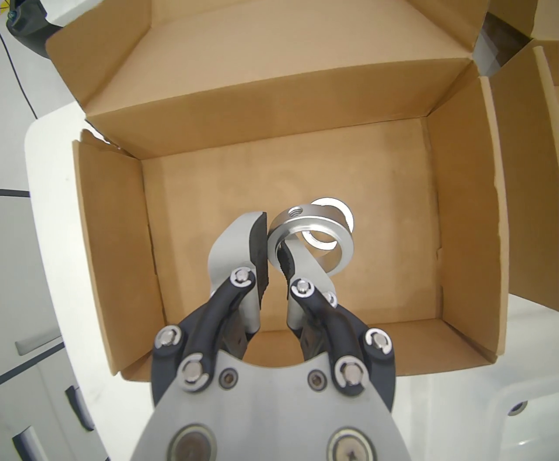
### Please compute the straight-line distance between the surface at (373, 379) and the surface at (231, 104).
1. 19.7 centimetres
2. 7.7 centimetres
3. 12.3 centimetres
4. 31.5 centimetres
1.

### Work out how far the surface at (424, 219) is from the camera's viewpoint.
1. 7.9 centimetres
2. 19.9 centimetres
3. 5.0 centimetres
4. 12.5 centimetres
2.

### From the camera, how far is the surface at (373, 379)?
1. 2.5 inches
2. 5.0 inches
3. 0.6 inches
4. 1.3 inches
1.

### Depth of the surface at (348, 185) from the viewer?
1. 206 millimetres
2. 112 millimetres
1.

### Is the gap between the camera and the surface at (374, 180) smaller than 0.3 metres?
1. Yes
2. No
1.

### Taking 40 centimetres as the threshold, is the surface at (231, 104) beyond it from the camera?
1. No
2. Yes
1.

